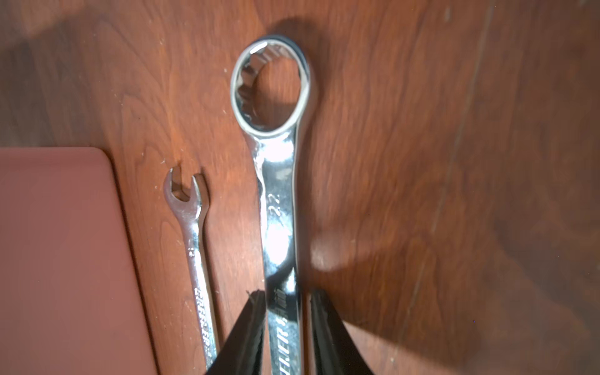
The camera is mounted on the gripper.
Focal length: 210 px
Query: Depth reading at the large silver combination wrench @ (x=280, y=201)? Roughly is fine.
Result: 81 millimeters
Query: In camera terms, does the TCP go up or down to point at the large silver combination wrench @ (x=280, y=201)?
Result: up
Query: For alignment with the large silver combination wrench @ (x=280, y=201), what lateral step should the arm take? Roughly is fine.
Result: left by 5 millimeters
